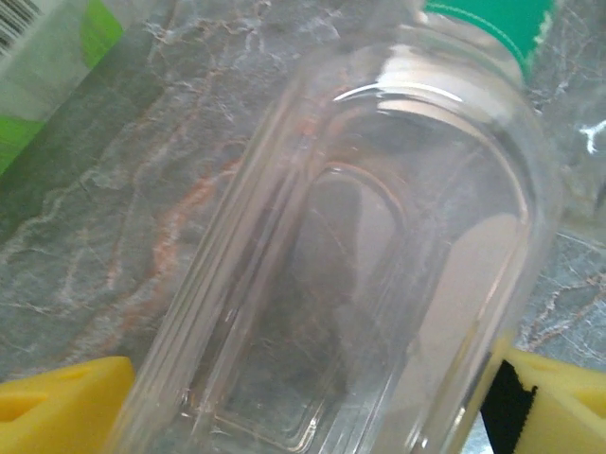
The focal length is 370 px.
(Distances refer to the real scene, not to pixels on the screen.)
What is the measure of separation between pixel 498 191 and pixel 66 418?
127 mm

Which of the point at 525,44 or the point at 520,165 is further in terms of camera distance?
the point at 520,165

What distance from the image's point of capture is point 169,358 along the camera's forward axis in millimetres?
110

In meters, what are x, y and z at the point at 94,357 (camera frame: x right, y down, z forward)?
(-0.060, 0.038, 0.109)

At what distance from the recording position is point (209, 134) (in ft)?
0.374

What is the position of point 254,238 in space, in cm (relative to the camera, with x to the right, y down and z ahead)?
(-1.3, 0.3, 11.3)

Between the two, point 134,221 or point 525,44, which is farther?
point 134,221

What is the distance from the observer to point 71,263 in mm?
109

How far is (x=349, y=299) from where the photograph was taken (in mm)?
114

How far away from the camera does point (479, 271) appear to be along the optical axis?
0.116 metres

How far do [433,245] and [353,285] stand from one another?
28mm

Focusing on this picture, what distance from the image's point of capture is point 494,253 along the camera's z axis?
0.116 metres

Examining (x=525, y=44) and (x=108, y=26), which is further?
(x=108, y=26)

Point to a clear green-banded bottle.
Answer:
(379,236)

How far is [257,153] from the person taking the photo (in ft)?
0.376

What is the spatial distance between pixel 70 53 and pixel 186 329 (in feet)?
0.293

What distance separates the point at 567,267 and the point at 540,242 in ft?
0.041

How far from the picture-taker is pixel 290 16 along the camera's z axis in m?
0.118
